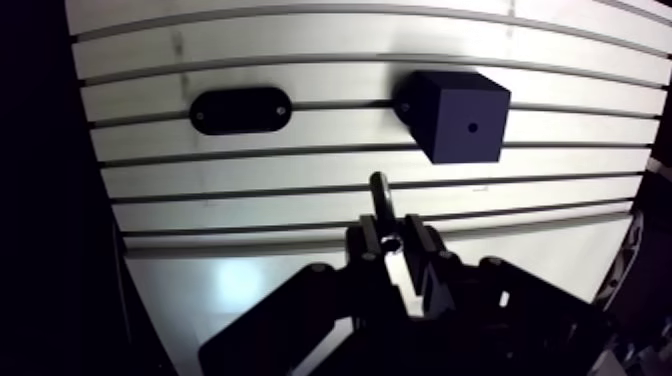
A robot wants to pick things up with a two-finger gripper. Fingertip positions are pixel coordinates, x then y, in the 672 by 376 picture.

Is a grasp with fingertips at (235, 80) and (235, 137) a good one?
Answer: Yes

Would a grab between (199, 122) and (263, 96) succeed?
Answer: No

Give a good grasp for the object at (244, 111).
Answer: [[232, 77], [239, 141]]

